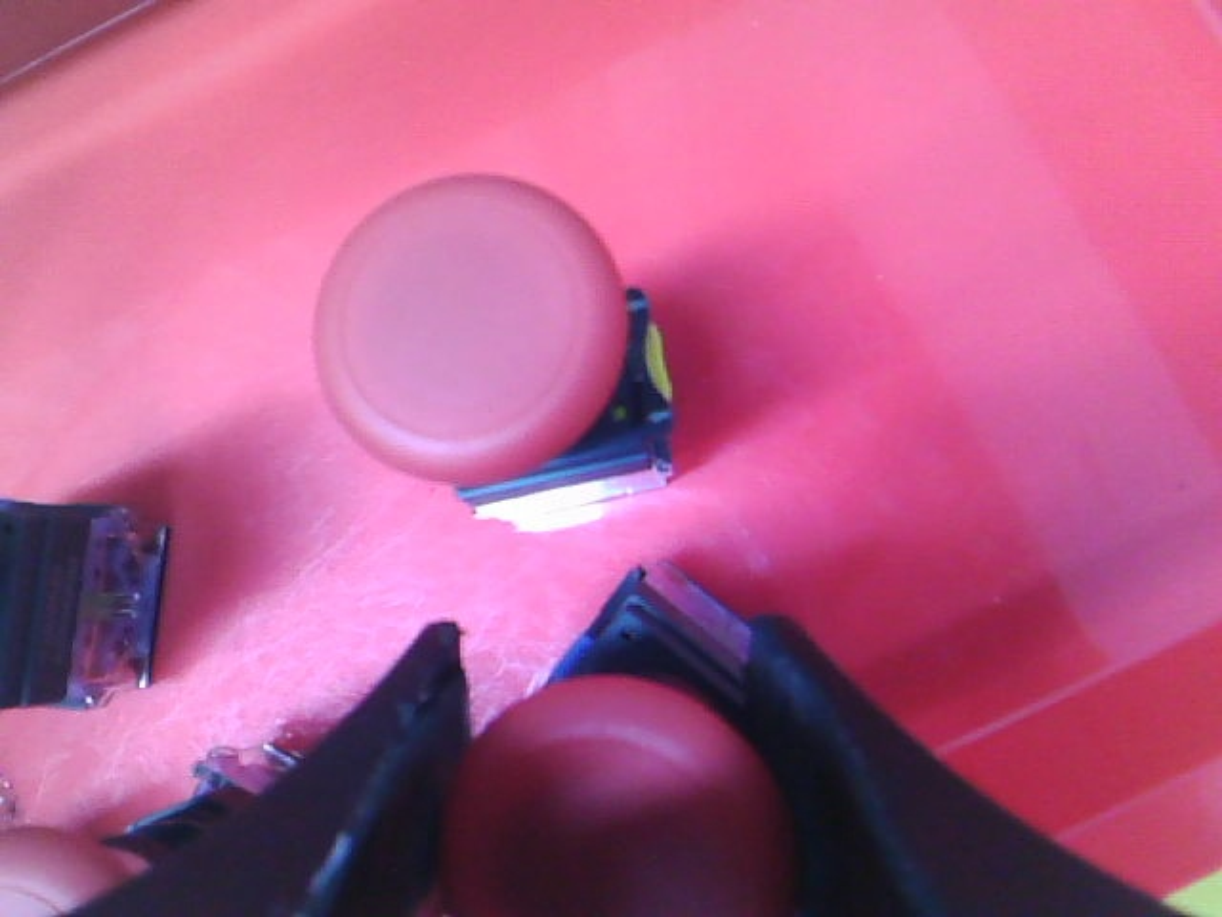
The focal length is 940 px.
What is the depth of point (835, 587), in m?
0.176
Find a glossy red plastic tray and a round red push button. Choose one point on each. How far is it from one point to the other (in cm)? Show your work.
Glossy red plastic tray: pixel (917, 251), depth ≈ 18.7 cm
Round red push button: pixel (621, 805), depth ≈ 8.9 cm
Gap across the image ≈ 9.3 cm
Depth gap = 18.7 − 8.9 = 9.8 cm
Distance = √(gap across the image² + depth gap²) = √(9.3² + 9.8²) = 13.5 cm
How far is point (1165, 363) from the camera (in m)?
0.177
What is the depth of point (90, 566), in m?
0.170
